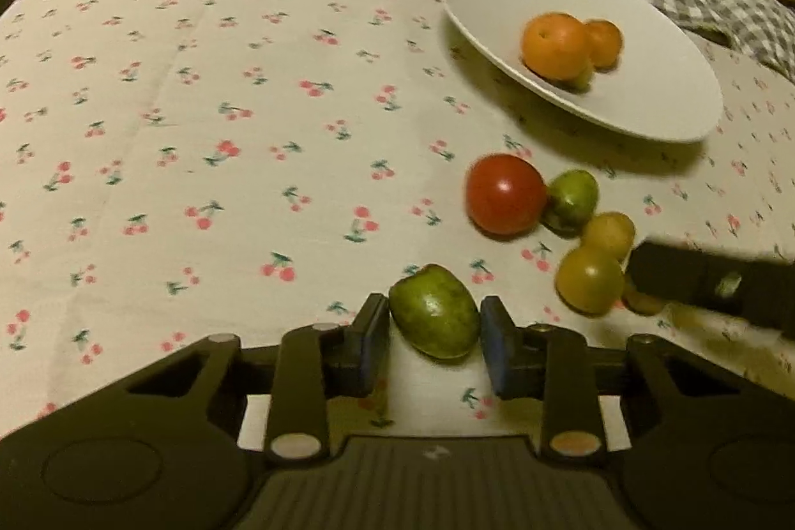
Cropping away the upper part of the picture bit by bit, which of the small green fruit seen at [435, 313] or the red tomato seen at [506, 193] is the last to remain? the small green fruit
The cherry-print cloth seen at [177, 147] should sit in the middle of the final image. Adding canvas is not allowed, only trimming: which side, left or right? right
